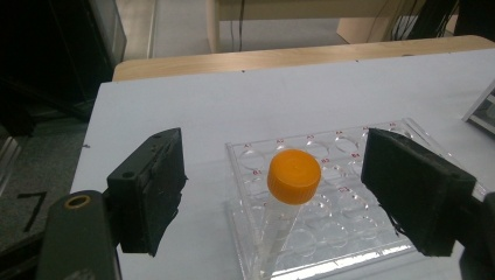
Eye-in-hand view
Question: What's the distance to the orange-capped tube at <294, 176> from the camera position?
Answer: About 98 mm

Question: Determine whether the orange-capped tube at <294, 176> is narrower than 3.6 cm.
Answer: Yes

